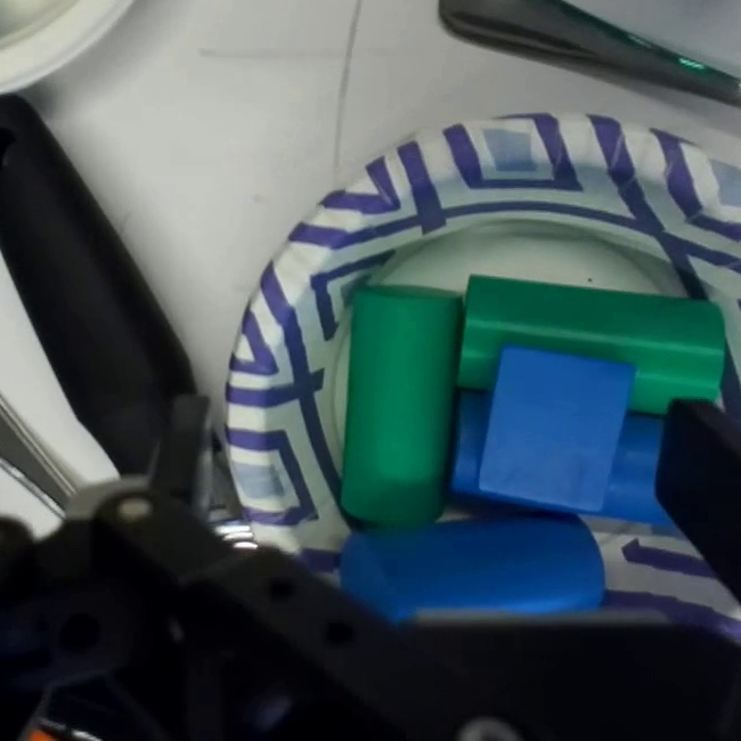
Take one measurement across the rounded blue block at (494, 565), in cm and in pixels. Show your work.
Real size ~ 6.1 cm
Endpoints: (339, 572), (600, 561)
Size in the image = sqrt((600 - 339)**2 + (572 - 561)**2) = 261 px
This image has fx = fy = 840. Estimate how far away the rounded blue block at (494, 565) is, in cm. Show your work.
Distance from the camera = focal length * real size / size in the image = 840 * 6.1 / 261 = 19.6 cm
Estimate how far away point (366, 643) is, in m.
0.083
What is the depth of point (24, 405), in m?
0.257
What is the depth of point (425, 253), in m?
0.230
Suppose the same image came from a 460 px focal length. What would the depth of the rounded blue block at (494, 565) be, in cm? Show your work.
Distance from the camera = focal length * real size / size in the image = 460 * 6.1 / 261 = 10.8 cm
